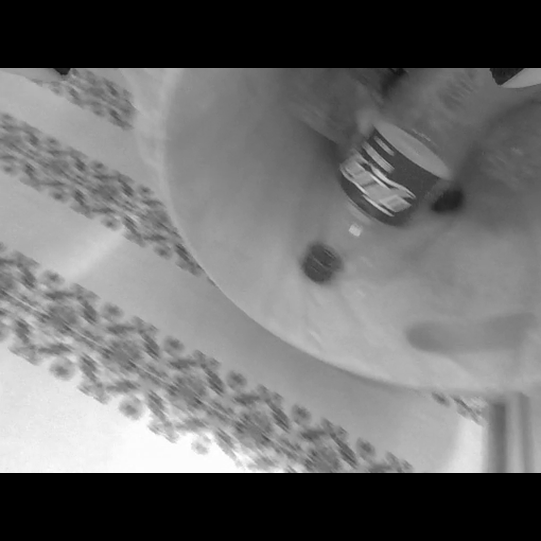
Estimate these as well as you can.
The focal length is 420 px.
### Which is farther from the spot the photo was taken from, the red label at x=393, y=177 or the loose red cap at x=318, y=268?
Farther: the loose red cap

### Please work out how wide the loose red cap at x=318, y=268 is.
Looks like 2.9cm.

